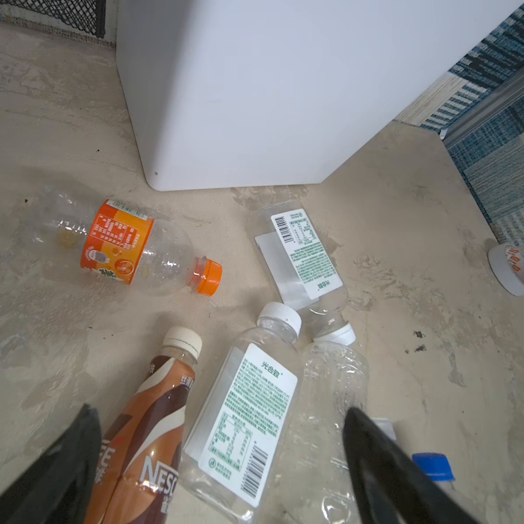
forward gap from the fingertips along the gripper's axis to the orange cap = 15.8 centimetres.
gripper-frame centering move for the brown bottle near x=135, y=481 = Left: 4.8 centimetres, then down: 9.7 centimetres.
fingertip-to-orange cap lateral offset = Left: 0.7 centimetres.
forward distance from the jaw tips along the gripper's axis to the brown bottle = 3.5 centimetres.
